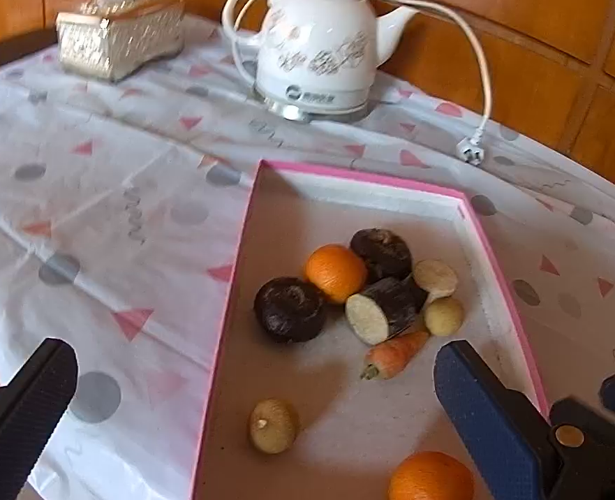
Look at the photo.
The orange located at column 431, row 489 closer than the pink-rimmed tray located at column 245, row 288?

Yes

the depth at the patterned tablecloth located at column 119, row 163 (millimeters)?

I'd say 361mm.

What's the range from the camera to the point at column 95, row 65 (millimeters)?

Close to 483mm.

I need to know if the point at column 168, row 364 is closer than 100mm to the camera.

No

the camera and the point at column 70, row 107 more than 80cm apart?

No

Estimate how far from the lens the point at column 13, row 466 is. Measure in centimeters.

It's 6.4cm away.

